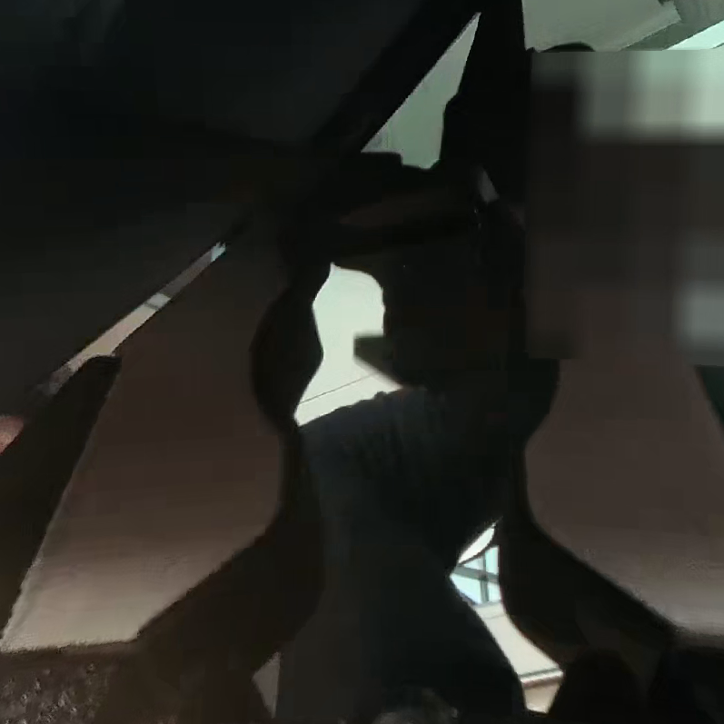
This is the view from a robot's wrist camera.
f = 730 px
Find the depth of point (114, 379). ~9 cm
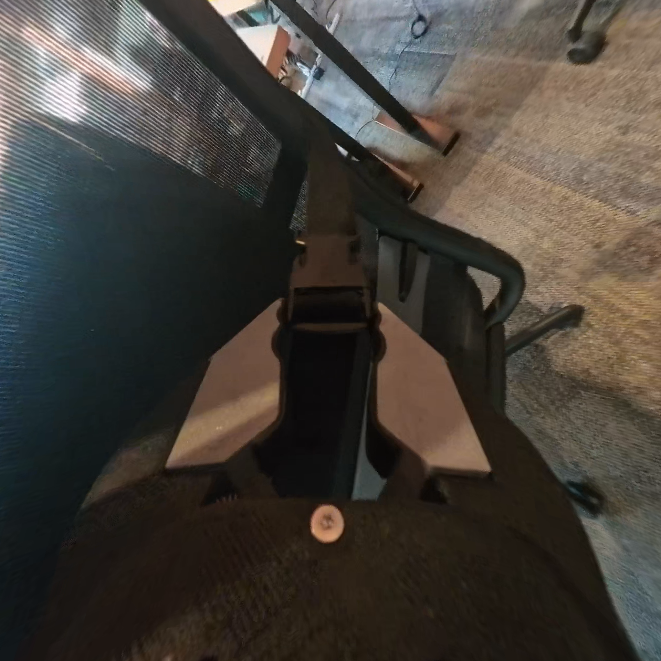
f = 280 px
Find the depth of point (319, 265). ~13 cm
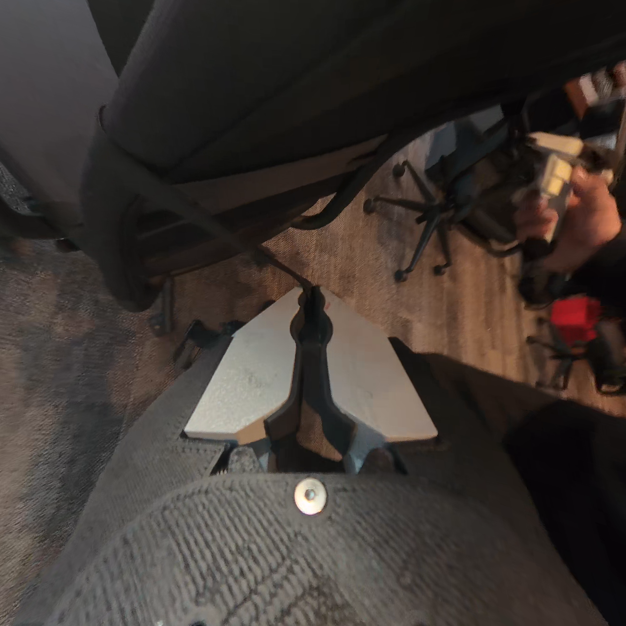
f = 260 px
Find the depth of point (31, 390). ~59 cm
